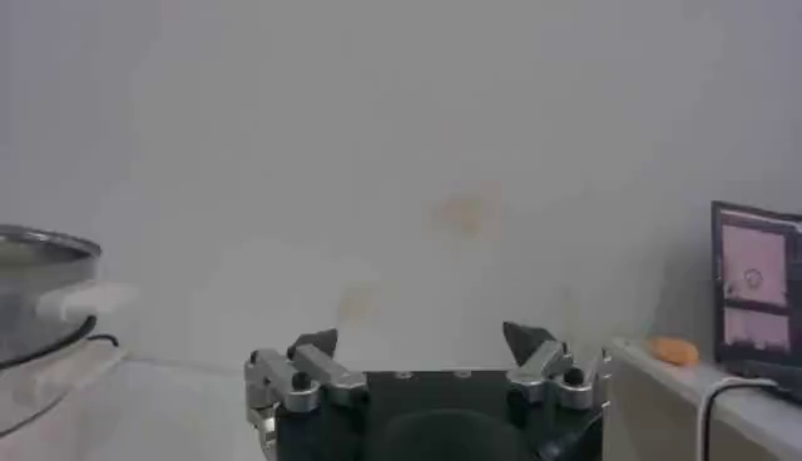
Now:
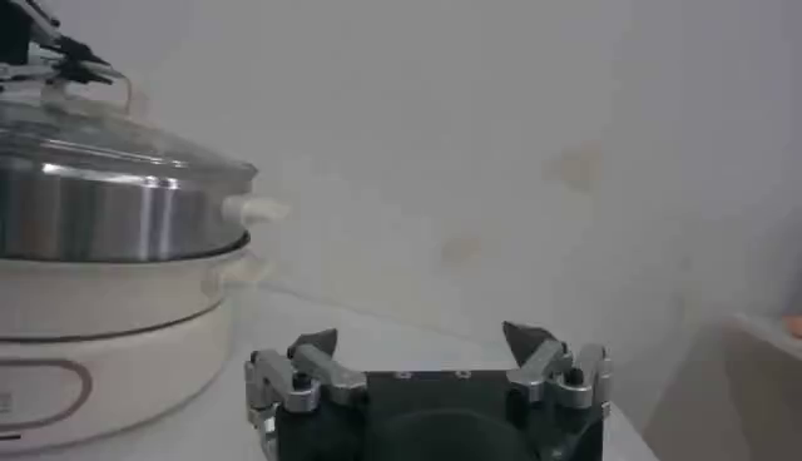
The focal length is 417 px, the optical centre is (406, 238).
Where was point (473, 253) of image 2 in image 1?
[364, 305]
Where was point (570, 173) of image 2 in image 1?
[451, 220]
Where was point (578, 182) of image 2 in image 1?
[459, 227]
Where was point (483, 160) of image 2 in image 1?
[365, 213]
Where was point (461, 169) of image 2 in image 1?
[345, 223]
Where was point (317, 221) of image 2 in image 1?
[200, 286]
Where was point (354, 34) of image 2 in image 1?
[225, 95]
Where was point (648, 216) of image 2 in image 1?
[526, 254]
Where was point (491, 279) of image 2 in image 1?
[386, 329]
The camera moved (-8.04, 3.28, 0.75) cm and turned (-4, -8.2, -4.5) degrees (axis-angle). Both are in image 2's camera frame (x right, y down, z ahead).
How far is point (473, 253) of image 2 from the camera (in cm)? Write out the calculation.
In image 1: (364, 305)
Lens distortion: small
Without the rotation = (364, 305) rotated by (4, 8.2, 4.5) degrees = (420, 274)
Shift in x = 420 − 473 = -53 px
Pixels from centre = 420 − 406 = 14 px
Depth = (focal length × move right − pixels from centre × move ahead) / shift = (417 × (-8.04) − 14 × 0.75) / (-53) = (-3352.68 − 10.5) / (-53) = -3363.18 / (-53) = 63.5 cm
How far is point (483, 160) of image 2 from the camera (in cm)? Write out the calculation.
In image 1: (365, 213)
Lens distortion: small
Without the rotation = (365, 213) rotated by (4, 8.2, 4.5) degrees = (428, 183)
Shift in x = 428 − 483 = -55 px
Pixels from centre = 428 − 406 = 22 px
Depth = (focal length × move right − pixels from centre × move ahead) / shift = (417 × (-8.04) − 22 × 0.75) / (-55) = (-3352.68 − 16.5) / (-55) = -3369.18 / (-55) = 61.3 cm
